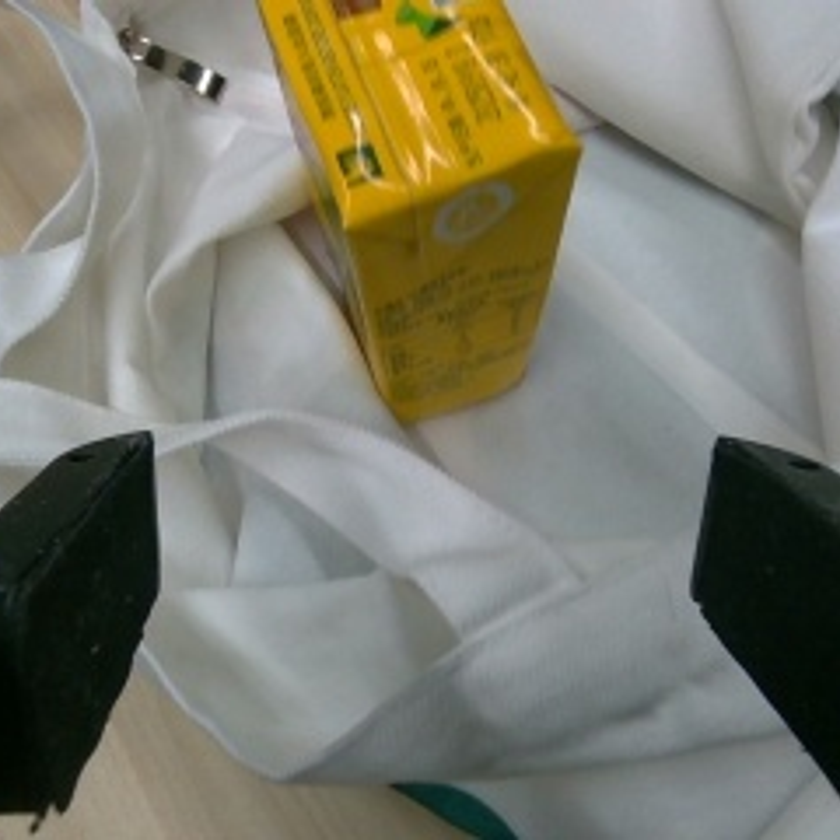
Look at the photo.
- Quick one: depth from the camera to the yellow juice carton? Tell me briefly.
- Around 12.0cm.
